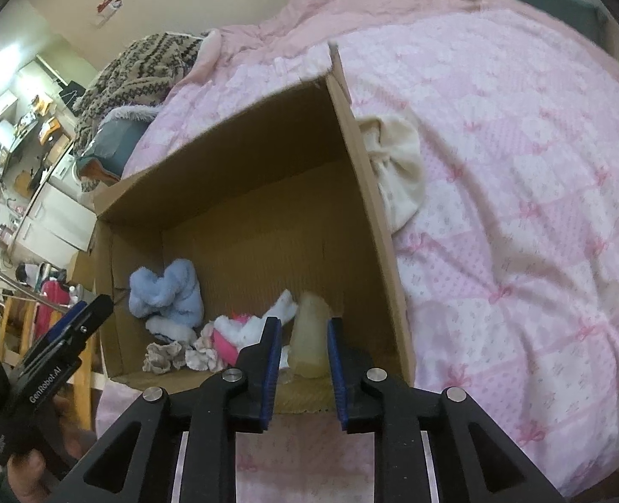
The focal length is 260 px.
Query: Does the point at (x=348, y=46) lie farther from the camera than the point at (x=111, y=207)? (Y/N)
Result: Y.
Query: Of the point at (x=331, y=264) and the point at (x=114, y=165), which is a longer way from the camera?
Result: The point at (x=114, y=165).
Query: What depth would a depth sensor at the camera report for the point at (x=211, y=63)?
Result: Roughly 72.8 cm.
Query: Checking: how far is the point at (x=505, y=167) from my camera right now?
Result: Roughly 21.0 cm.
